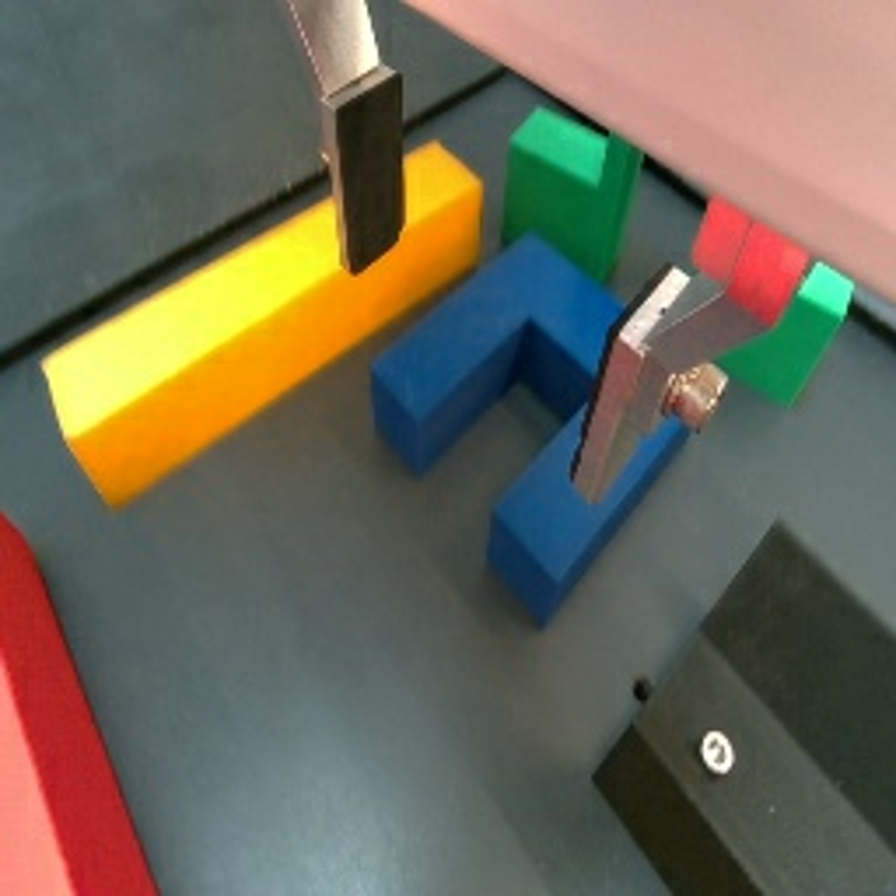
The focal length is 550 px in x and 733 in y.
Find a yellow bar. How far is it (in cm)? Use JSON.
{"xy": [138, 397], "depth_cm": 20.7}
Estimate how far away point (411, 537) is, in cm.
22.2
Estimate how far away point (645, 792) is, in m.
0.15
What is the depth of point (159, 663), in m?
0.20
